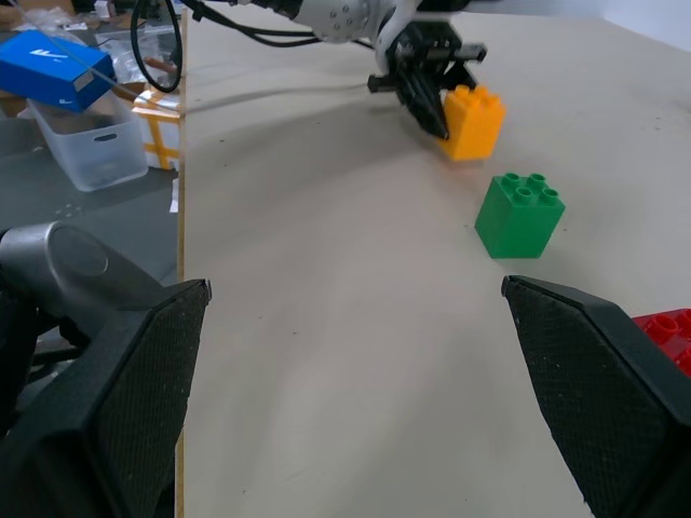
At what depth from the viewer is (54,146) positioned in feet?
3.827

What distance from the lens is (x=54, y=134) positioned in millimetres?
1091

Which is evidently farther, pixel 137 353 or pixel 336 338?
pixel 336 338

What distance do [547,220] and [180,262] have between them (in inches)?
7.94

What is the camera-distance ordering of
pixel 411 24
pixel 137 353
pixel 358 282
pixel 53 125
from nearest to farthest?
1. pixel 137 353
2. pixel 358 282
3. pixel 411 24
4. pixel 53 125

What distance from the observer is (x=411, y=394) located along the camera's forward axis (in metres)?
0.181

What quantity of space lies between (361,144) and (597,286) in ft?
0.621

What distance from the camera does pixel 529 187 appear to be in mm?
241

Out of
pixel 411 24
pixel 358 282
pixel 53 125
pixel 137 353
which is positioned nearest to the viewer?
pixel 137 353

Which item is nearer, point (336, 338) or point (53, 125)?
point (336, 338)

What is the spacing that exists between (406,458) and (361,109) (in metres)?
0.296

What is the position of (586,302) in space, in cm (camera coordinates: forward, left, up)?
(7.6, -4.5, -0.8)

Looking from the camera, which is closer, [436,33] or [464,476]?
[464,476]

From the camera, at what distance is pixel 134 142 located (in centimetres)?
122.1

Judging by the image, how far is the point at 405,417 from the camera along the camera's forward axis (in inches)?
6.81

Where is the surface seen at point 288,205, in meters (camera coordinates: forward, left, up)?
(0.271, 0.031, 0.033)

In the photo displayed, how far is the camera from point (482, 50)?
34.4cm

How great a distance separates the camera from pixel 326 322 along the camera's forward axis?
0.677 ft

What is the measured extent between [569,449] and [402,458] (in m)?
0.097

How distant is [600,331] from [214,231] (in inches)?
8.34

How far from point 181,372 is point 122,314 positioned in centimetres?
1.7

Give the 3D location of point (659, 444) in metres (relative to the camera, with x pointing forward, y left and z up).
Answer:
(0.056, -0.043, -0.025)

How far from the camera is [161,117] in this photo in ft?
3.918
